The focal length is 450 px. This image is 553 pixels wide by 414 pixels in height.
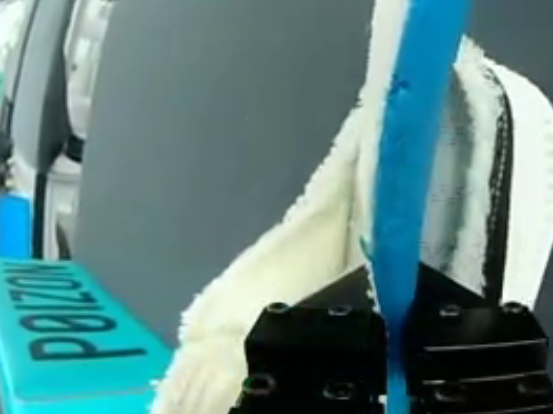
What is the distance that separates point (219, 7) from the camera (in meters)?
0.343

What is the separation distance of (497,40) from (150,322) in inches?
15.07

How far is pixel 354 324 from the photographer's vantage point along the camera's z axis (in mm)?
86

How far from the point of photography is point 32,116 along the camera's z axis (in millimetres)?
1225

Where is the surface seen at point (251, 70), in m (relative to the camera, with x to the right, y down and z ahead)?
(-0.019, -0.093, 0.298)

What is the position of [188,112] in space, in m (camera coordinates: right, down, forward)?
(-0.076, -0.076, 0.365)

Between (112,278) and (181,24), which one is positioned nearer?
(181,24)

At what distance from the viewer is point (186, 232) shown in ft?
1.172

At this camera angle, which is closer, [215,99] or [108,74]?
[215,99]

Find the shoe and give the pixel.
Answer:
[528,183]

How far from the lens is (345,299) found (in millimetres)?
96

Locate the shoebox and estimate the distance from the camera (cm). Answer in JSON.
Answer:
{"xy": [55, 328], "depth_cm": 36.8}

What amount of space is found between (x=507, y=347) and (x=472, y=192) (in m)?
0.066

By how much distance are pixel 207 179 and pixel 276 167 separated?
0.269 ft

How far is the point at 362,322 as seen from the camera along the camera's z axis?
0.282 ft

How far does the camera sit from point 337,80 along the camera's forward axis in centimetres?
23.4

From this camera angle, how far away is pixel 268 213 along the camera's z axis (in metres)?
0.277

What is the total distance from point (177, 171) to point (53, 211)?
1.023 metres

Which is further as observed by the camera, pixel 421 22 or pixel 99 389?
pixel 99 389
